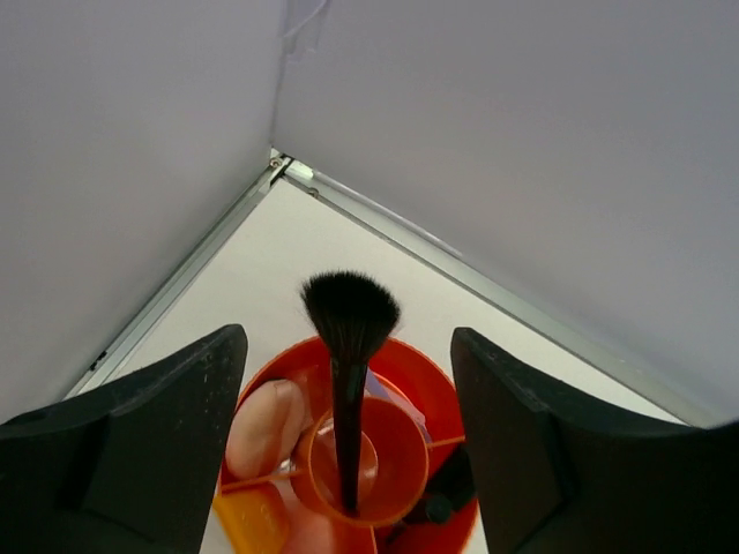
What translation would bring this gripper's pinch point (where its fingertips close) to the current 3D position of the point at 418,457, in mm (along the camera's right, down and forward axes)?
(34, 74, 86)

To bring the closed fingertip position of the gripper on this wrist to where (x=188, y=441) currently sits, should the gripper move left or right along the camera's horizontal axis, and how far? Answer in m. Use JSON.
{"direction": "left", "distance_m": 0.036}

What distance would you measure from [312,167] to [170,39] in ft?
0.694

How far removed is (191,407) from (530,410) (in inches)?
2.97

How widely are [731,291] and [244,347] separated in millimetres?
347

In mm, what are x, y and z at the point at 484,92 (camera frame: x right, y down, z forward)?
(78, -126, 295)

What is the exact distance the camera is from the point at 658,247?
322 millimetres

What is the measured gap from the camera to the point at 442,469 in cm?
25.4

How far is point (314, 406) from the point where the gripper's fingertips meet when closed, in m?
0.137

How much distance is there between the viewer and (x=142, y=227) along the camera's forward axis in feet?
1.035

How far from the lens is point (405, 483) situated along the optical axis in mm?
238

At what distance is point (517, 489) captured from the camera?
0.288 ft

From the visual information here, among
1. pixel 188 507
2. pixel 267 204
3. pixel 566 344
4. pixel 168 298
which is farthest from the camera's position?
pixel 566 344

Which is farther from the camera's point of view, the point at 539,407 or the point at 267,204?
the point at 267,204

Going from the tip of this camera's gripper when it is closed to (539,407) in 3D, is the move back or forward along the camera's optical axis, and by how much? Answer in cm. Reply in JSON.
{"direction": "back", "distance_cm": 6.9}

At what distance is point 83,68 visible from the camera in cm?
19.7

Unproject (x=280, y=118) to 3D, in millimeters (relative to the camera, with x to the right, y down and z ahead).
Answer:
(-77, -150, 406)

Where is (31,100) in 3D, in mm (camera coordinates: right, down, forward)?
(-136, -75, 182)

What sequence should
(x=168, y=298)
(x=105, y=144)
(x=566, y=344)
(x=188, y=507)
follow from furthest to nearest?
(x=566, y=344) → (x=168, y=298) → (x=105, y=144) → (x=188, y=507)

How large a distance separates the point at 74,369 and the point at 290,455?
190 millimetres

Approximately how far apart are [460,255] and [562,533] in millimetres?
380

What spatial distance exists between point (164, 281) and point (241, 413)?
19.6cm

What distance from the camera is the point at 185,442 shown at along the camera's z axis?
0.338 feet

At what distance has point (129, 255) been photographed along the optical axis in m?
0.321

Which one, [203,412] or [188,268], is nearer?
[203,412]

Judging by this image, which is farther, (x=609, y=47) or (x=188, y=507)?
(x=609, y=47)

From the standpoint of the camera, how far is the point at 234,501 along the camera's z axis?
0.219 meters
